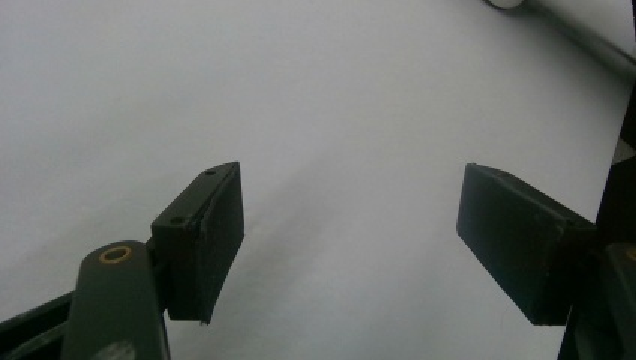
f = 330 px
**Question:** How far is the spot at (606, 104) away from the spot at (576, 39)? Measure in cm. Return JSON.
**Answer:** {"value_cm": 8.5}

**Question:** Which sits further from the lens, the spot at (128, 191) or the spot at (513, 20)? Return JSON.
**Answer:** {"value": "spot at (513, 20)"}

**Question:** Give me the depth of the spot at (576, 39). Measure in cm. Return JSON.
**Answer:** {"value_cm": 32.6}

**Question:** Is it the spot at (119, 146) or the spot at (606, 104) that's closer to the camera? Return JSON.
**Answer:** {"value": "spot at (119, 146)"}

